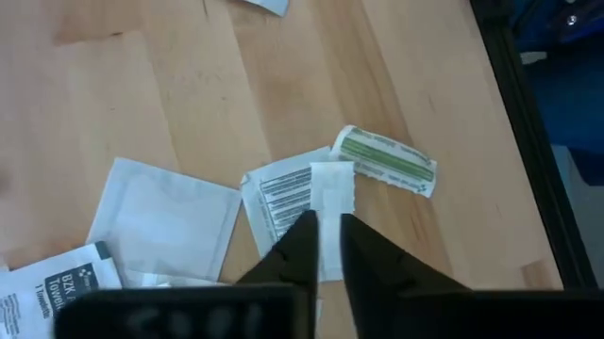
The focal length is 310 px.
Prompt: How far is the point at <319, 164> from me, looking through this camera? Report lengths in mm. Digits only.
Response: 161

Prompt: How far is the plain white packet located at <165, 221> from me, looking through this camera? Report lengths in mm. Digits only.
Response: 151

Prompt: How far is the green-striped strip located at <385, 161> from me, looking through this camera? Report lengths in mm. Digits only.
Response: 166

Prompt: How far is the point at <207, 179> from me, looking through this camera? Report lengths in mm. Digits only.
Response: 156

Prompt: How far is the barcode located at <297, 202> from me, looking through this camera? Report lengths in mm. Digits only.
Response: 159

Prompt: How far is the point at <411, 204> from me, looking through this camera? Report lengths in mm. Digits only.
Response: 168

